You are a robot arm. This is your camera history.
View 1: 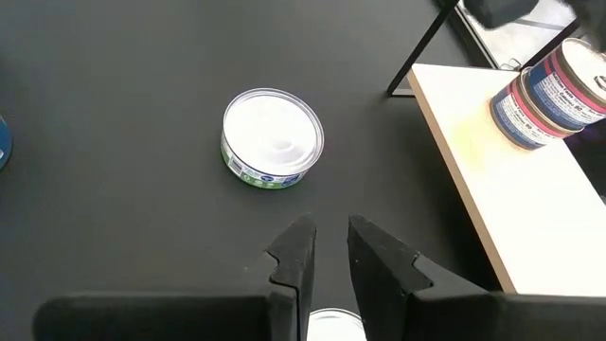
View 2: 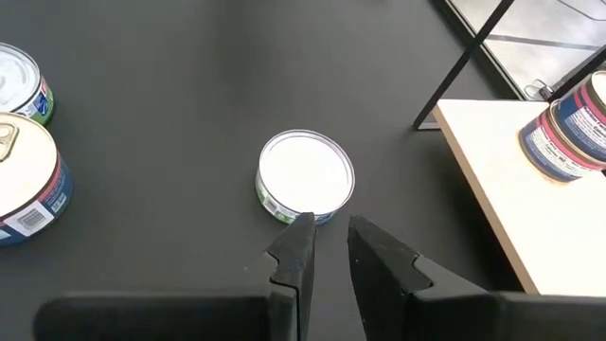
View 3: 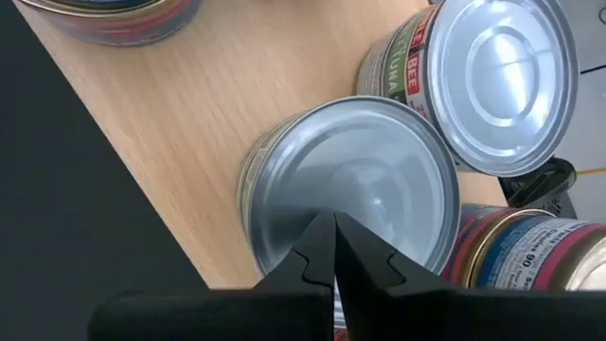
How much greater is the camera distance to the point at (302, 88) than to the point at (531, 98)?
0.034 meters
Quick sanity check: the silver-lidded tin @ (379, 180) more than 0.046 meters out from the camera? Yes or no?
Yes
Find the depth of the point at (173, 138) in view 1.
0.257 meters
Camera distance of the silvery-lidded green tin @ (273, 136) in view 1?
0.251 meters
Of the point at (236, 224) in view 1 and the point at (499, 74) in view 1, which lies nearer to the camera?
The point at (236, 224) in view 1
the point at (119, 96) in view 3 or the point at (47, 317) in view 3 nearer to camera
The point at (119, 96) in view 3
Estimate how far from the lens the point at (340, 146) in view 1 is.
0.313 meters
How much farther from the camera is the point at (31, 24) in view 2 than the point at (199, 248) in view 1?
0.081 meters
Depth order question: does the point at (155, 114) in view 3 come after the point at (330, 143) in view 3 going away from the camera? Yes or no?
Yes
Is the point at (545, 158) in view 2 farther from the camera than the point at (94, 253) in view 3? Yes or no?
Yes
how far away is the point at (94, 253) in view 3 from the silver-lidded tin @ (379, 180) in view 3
0.172 meters
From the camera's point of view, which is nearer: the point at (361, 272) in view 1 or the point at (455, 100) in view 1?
The point at (361, 272) in view 1
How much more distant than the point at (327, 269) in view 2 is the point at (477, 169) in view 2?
0.052 meters
